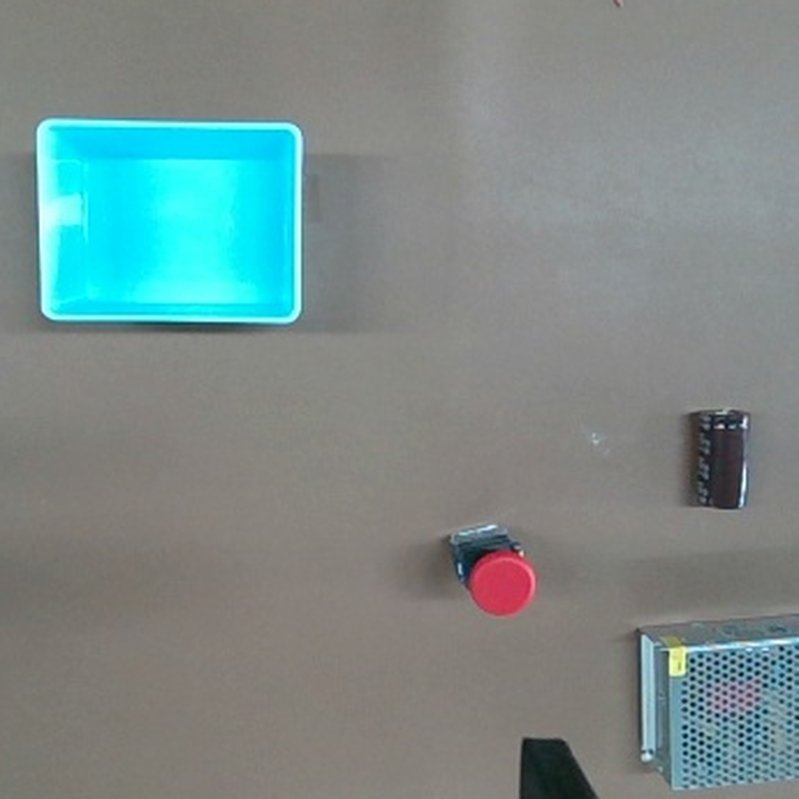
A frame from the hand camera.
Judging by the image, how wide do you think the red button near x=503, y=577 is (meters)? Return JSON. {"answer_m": 0.038}
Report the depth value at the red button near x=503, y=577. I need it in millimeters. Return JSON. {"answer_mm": 520}
